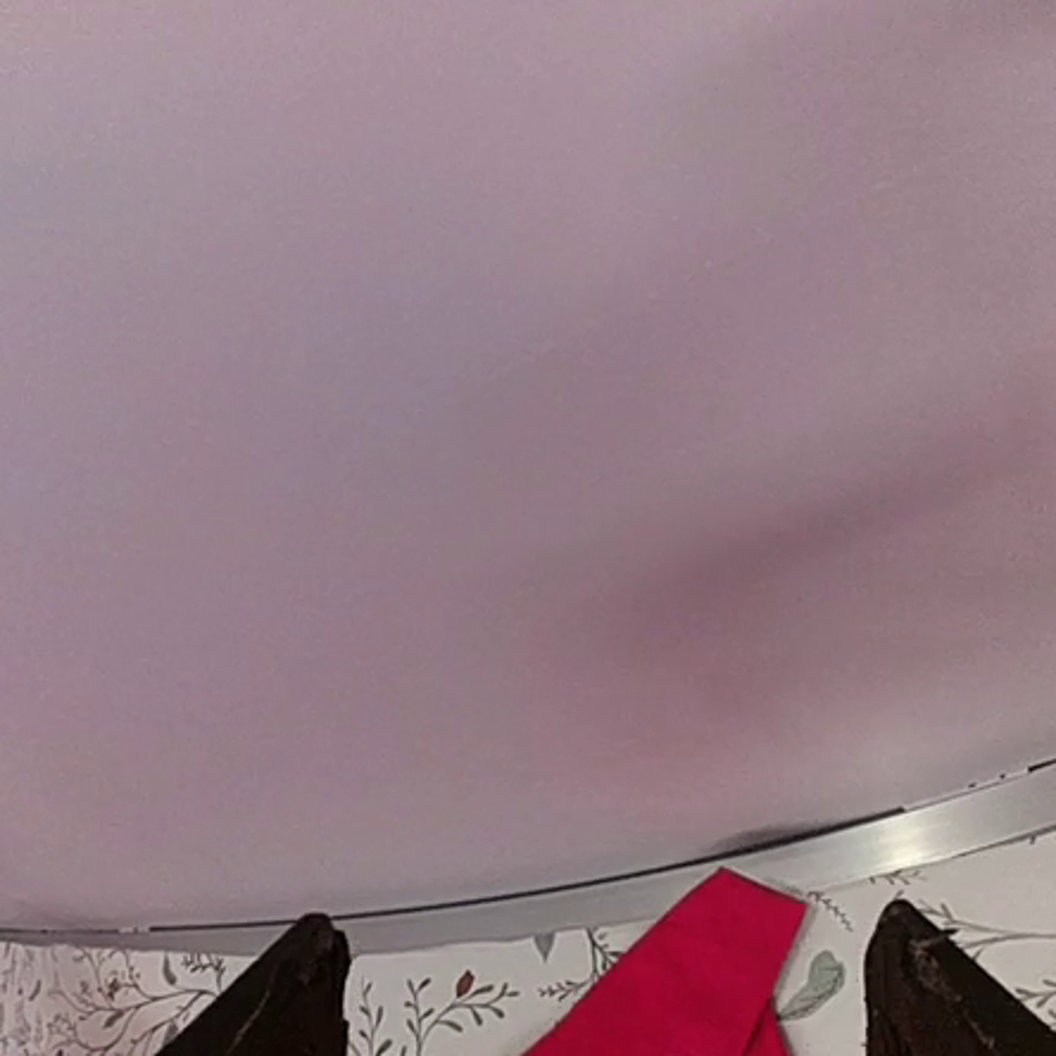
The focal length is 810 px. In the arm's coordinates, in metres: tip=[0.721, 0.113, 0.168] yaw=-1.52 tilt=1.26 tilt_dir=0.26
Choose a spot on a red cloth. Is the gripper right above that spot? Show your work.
Red cloth: pixel (676, 1031)
Going straight down, the gripper lands at: (909, 1034)
Offset right in the image ≈ -0.071 m
Offset up in the image ≈ 0.014 m
Image right, in the arm's axes = (cos(yaw), sin(yaw)) = (cos(-1.52), sin(-1.52)) = (0.051, -0.999)
Image up, in the arm's axes = (-sin(yaw), cos(yaw)) = (0.999, 0.051)
Move = offset right × image right + offset up × image up = -0.071 × (0.051, -0.999) + 0.014 × (0.999, 0.051) = (0.010, 0.072) m
New position = tip + move = (0.721, 0.113) + (0.010, 0.072) = (0.731, 0.185) m
Distance to move = √(0.010² + 0.072²) = 0.073 m
Lined up (within 0.02 m)? 0.073 ≥ 0.02, so no
